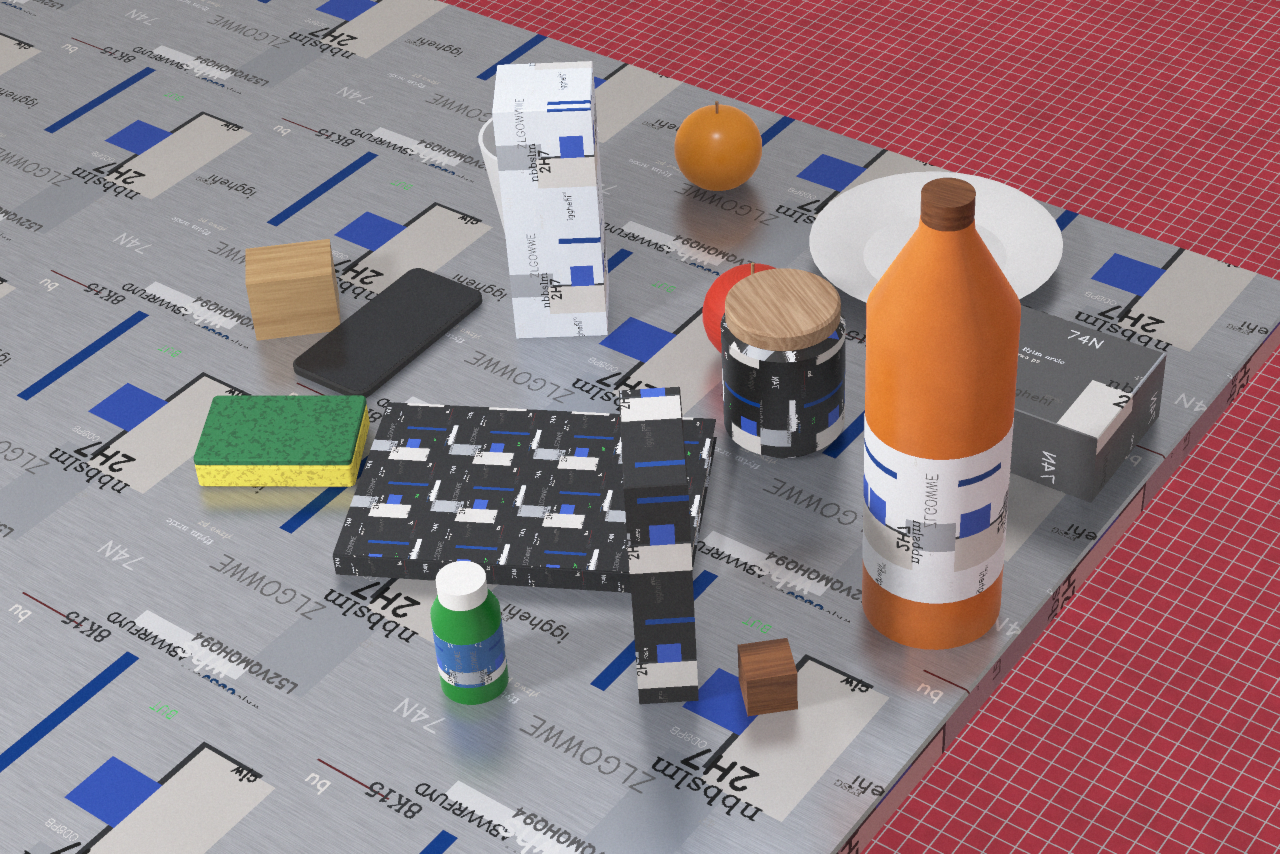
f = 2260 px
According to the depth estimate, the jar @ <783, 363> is 4.9 feet from the camera.
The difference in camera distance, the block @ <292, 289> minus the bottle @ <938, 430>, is 1.2 feet.
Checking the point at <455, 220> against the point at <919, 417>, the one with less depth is the point at <919, 417>.
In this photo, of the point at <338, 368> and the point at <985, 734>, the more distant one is the point at <985, 734>.
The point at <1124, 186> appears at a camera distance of 11.1 feet.
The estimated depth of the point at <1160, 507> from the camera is 9.3 feet.
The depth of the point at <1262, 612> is 8.8 feet.
